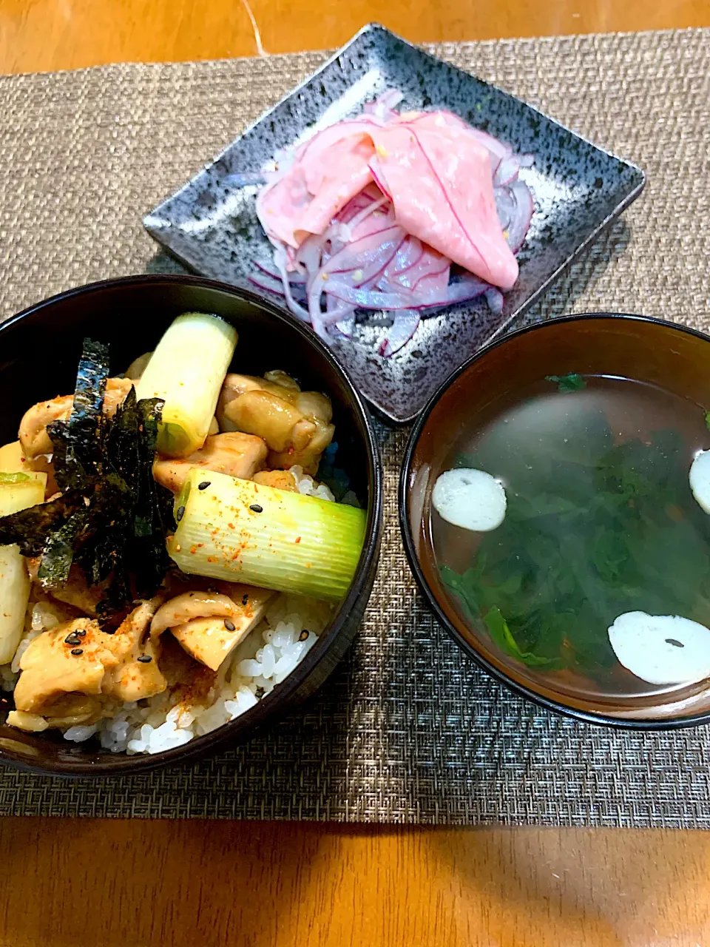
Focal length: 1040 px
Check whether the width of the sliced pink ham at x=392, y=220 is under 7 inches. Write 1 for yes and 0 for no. 1
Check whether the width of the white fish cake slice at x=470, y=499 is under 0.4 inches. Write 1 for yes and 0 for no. 0
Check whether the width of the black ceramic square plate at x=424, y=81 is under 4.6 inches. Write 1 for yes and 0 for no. 0
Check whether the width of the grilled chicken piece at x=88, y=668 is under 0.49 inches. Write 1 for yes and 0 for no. 0
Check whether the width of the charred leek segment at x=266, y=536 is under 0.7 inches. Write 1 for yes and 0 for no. 0
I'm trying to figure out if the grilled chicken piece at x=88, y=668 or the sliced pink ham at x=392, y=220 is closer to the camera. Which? The grilled chicken piece
